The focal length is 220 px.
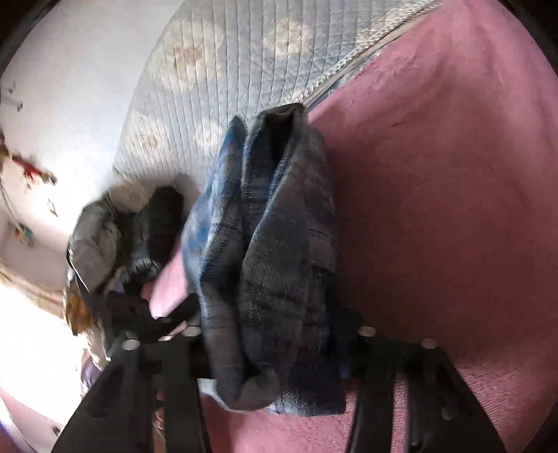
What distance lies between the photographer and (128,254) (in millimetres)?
608

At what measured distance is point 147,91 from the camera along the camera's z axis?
38.9 centimetres

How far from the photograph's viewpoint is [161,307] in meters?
0.47

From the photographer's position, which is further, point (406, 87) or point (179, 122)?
point (179, 122)

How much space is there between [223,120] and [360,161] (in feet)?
1.26

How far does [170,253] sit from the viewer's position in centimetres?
54.2

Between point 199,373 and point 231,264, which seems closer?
point 199,373

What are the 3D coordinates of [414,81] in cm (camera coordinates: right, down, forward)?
(12.5, -14.3, 12.9)

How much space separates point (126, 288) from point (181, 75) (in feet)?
2.50

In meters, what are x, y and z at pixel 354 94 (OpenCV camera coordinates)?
(0.093, -0.173, 0.212)

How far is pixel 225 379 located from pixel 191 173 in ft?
1.96

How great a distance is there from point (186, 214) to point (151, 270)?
0.685 ft

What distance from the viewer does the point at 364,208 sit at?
139mm

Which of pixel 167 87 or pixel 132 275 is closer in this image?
pixel 167 87

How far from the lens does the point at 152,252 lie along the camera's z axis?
51.5cm

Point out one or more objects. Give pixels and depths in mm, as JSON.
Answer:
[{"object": "pink blanket", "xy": [436, 209], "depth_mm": 96}]

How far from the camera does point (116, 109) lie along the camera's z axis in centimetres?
45.7

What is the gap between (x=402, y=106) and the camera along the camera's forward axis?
0.442ft
